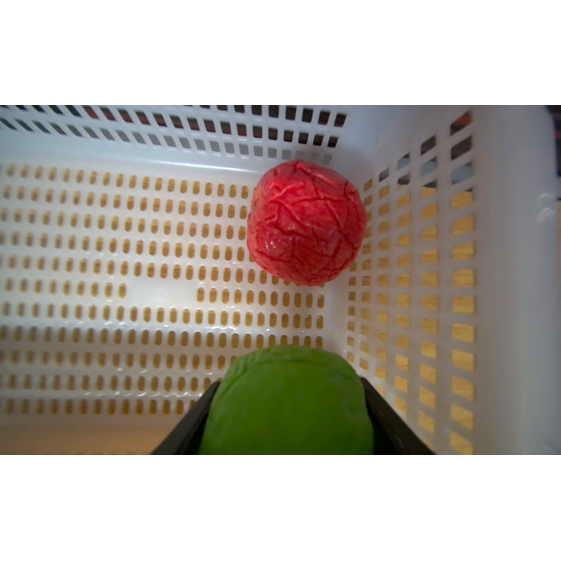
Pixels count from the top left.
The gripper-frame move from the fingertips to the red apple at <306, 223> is 1.0 cm to the right, 6.8 cm up and 3.0 cm forward.
